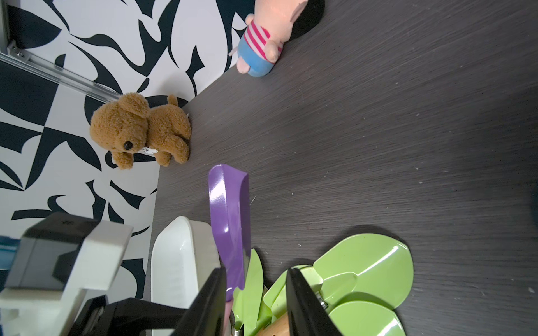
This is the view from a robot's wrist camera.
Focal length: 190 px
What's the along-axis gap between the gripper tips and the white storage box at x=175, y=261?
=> 23.2 cm in the pointing direction.
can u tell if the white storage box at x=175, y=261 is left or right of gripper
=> Pretty sure it's left.
